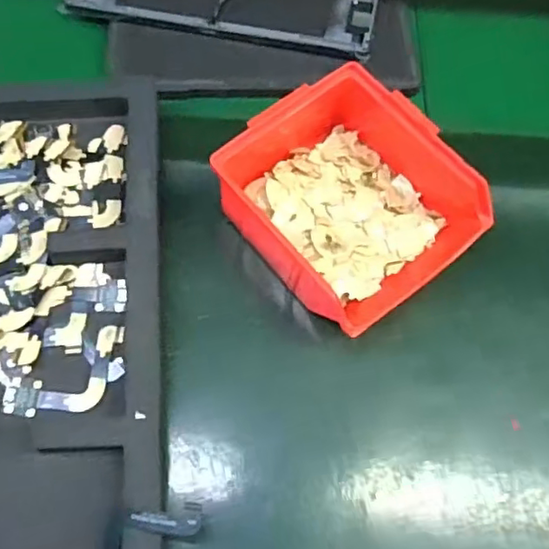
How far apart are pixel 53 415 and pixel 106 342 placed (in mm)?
51

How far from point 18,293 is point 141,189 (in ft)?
0.331

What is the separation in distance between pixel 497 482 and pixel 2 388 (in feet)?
0.955

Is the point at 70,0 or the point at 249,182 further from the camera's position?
the point at 70,0

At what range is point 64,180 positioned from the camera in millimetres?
396

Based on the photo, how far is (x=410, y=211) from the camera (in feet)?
1.337

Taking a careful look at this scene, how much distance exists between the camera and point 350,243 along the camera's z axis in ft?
1.279

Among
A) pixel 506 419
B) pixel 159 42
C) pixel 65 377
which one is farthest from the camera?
pixel 159 42

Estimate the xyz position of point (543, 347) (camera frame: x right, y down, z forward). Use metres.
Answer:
(0.172, 0.045, 0.414)

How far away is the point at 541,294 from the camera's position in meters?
0.428

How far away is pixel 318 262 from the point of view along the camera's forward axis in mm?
382

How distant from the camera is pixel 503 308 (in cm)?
42.1

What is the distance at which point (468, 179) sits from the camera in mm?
372

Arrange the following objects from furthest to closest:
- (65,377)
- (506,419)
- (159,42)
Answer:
(159,42) → (506,419) → (65,377)

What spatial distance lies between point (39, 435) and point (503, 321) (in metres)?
0.302

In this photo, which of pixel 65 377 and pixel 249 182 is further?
pixel 249 182

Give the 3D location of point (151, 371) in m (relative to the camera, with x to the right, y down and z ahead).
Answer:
(-0.070, 0.055, 0.339)

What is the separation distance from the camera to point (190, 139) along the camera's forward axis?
0.432 meters

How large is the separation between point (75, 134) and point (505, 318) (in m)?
0.323

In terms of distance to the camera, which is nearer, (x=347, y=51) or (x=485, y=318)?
(x=485, y=318)

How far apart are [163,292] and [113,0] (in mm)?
265

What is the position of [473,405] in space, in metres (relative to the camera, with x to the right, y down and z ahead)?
(0.119, 0.078, 0.388)

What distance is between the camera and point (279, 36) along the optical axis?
18.50 inches
